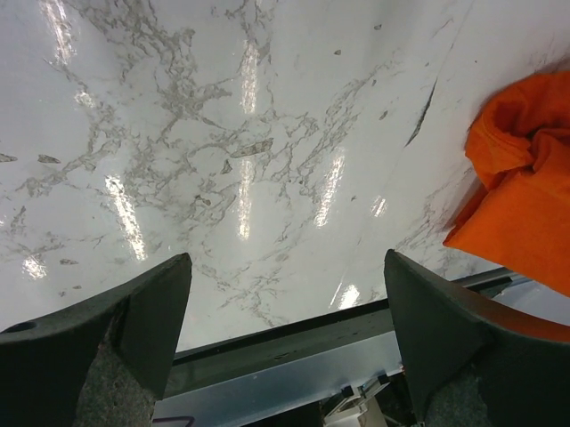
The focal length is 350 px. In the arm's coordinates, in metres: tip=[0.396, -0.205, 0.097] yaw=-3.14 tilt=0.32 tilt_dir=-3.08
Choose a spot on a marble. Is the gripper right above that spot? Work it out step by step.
Marble: pixel (273, 140)
Going straight down, the gripper lands at: (240, 141)
Gap right in the picture ≈ 0.020 m
Gap up in the picture ≈ -0.004 m
Picture right, in the arm's axes = (cos(yaw), sin(yaw)) = (cos(-3.14), sin(-3.14)) = (-1.000, -0.002)
Picture up, in the arm's axes = (-sin(yaw), cos(yaw)) = (0.002, -1.000)
Move = gap right × picture right + gap up × picture up = 0.020 × (-1.000, -0.002) + (-0.004) × (0.002, -1.000) = (-0.020, 0.004) m
New position = tip + move = (0.396, -0.205) + (-0.020, 0.004) = (0.376, -0.201) m
Distance to move = √((-0.020)² + 0.004²) = 0.02040 m
Lined up (within 0.02 m)? 0.02040 ≥ 0.02, so no
